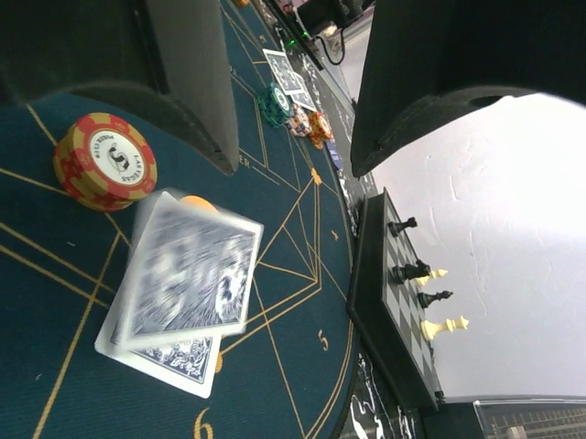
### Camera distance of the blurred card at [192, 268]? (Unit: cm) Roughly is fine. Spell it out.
Eighteen centimetres

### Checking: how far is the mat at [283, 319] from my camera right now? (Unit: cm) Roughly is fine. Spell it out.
Twenty-five centimetres

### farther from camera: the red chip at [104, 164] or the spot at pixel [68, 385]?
The red chip at [104, 164]

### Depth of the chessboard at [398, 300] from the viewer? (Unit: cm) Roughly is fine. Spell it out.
Forty-one centimetres

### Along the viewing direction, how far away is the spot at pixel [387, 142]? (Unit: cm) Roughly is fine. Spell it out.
Ten centimetres

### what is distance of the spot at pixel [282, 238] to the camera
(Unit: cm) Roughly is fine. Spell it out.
Thirty centimetres

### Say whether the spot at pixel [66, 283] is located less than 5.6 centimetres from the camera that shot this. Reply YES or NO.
NO

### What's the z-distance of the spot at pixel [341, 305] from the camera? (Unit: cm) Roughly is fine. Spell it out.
Thirty-six centimetres

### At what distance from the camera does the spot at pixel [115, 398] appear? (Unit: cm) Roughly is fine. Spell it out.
Thirteen centimetres

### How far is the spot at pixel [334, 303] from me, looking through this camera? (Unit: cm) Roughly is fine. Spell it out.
Thirty-four centimetres

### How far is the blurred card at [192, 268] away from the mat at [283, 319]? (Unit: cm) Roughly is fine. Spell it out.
Ten centimetres

